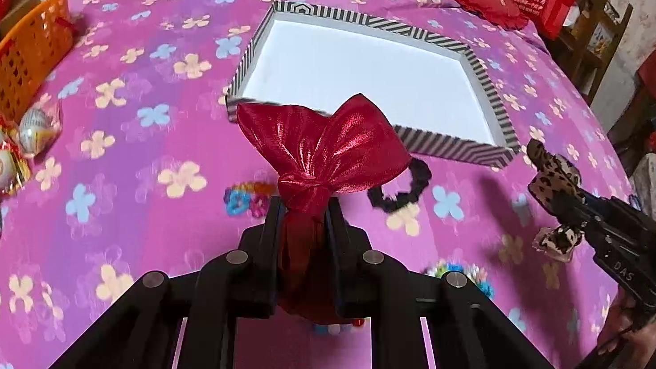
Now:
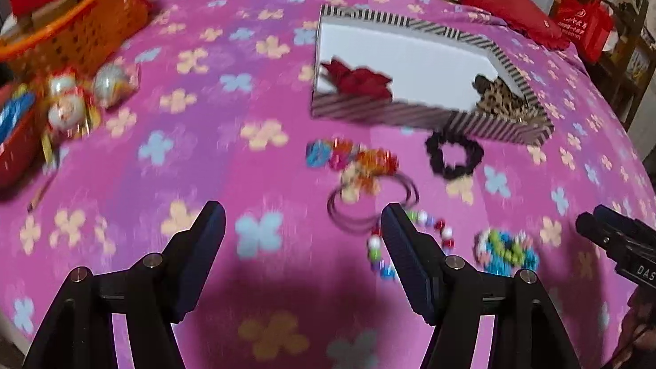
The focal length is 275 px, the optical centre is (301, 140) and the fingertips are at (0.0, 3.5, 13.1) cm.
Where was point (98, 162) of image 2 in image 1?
[34, 221]
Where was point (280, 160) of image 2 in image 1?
[199, 209]
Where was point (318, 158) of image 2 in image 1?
[238, 205]
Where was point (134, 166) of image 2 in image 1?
[64, 224]
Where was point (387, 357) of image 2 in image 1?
out of view
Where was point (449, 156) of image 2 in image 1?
[390, 183]
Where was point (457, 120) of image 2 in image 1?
[400, 137]
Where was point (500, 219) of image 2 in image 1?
[451, 248]
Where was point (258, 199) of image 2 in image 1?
[179, 257]
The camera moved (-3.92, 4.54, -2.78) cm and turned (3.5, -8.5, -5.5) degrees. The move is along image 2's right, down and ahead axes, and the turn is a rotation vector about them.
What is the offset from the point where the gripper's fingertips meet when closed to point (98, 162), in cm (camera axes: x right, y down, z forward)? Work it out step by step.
Same point in image 1: (34, 221)
Lens distortion: too large to triangulate
Depth ≈ 22.8 cm
Right of the camera ≈ -21.1 cm
Down from the camera ≈ 2.2 cm
From the fingertips = (right, down, depth) - fingertips = (-21.1, 2.2, 22.8) - (0.0, 3.5, 13.1) = (-21.1, -1.3, 9.7) cm
Between the fingers? no
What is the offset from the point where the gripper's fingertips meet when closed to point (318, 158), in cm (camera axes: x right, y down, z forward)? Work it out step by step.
Same point in image 1: (238, 205)
Lens distortion: small
Corrected for the turn = (238, 205) rotated by (-3.5, 8.5, 5.5) degrees = (272, 217)
Disparity in y = 217 - 158 = 59 px
Pixels from centre = 217 - 140 = 77 px
Depth = (focal length · move down - pixels from centre · move ahead) / disparity = (275 · 4.54 - 77 · (-2.78)) / 59 = (1248.5 - (-214.06)) / 59 = 1462.56 / 59 = 24.8 cm
Right of the camera = (x - centre x) · depth / focal length = (318 - 301) · 24.8 / 275 = 1.5 cm
Down from the camera = (y - centre y) · depth / focal length = (158 - 140) · 24.8 / 275 = 1.6 cm
From the fingertips = (right, down, depth) - fingertips = (1.5, 1.6, 24.8) - (0.0, 3.5, 13.1) = (1.5, -1.9, 11.7) cm
Between the fingers? no
